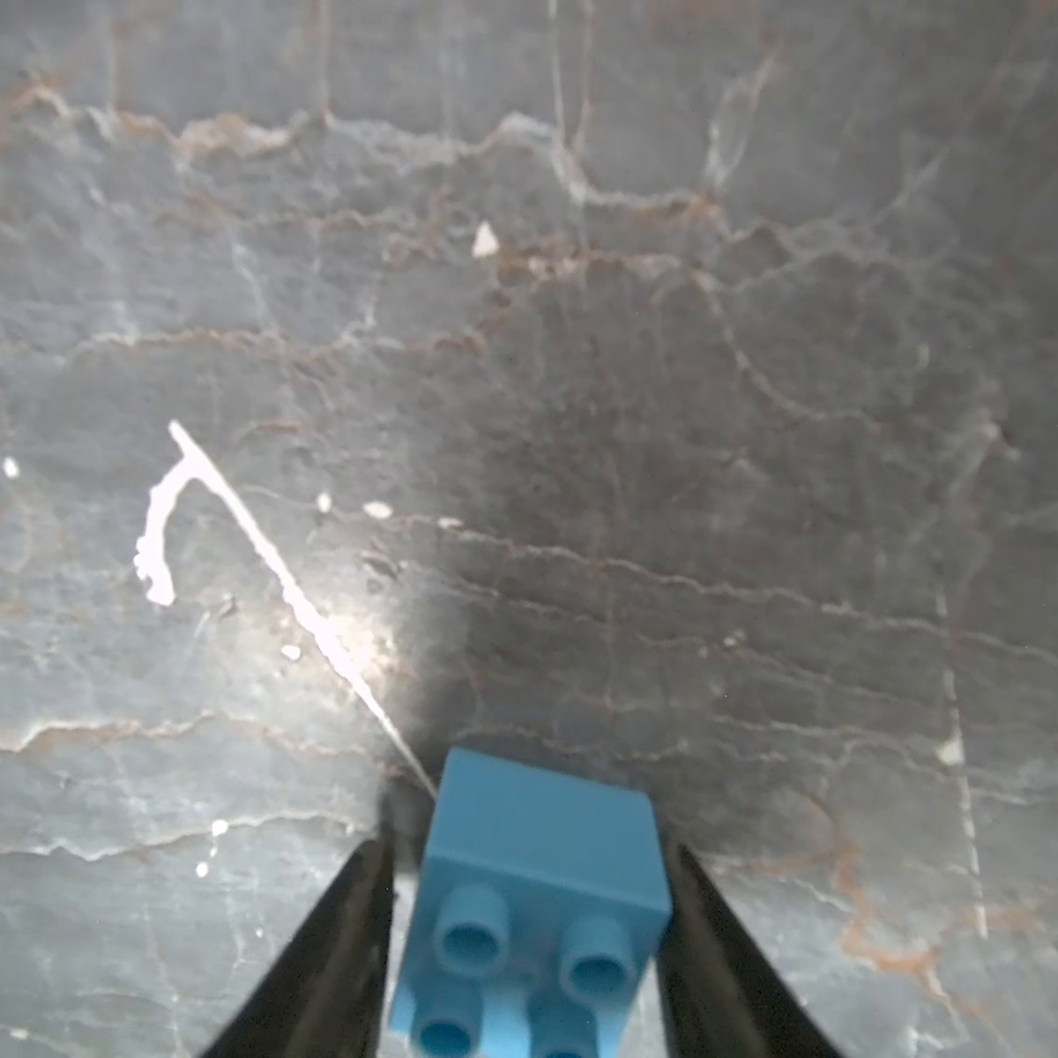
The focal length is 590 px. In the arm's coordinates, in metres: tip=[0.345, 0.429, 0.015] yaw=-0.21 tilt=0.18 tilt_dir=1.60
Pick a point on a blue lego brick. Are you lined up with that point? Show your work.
Blue lego brick: at (540, 881)
Where the gripper would land: (532, 869)
Offset right in the picture ≈ 0.002 m
Offset up in the picture ≈ 0.014 m (measured parallel to the ground, though from here the point appears below the landing spot)
Picture right, in the arm's axes = (cos(yaw), sin(yaw)) = (cos(-0.21), sin(-0.21)) = (0.978, -0.208)
Picture up, in the arm's axes = (-sin(yaw), cos(yaw)) = (0.208, 0.978)
Move = offset right × picture right + offset up × picture up = 0.002 × (0.978, -0.208) + 0.014 × (0.208, 0.978) = (0.005, 0.013) m
New position = tip + move = (0.345, 0.429) + (0.005, 0.013) = (0.350, 0.442) m
Distance to move = √(0.005² + 0.013²) = 0.014 m
Lined up (within 0.02 m)? 0.014 < 0.02, so yes
